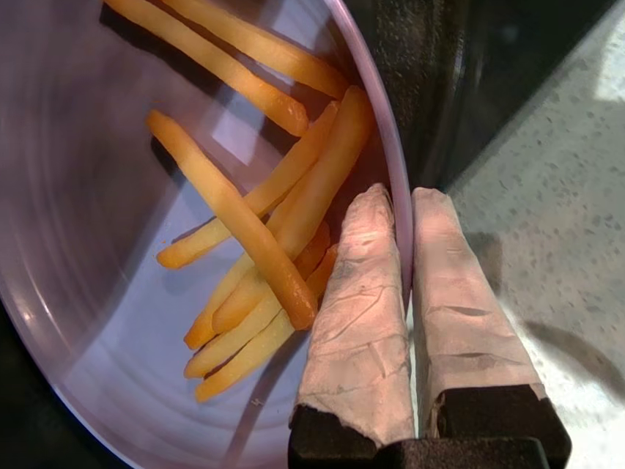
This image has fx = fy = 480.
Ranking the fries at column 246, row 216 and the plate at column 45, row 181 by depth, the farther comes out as the plate.
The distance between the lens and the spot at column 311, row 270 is 15.6 cm.
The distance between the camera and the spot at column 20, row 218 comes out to 22.7 cm.
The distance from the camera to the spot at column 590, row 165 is 17.5 cm.
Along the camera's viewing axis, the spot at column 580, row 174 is 17.7 cm out.
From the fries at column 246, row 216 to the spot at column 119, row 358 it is 11.7 cm.
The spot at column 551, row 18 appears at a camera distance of 16.9 cm.
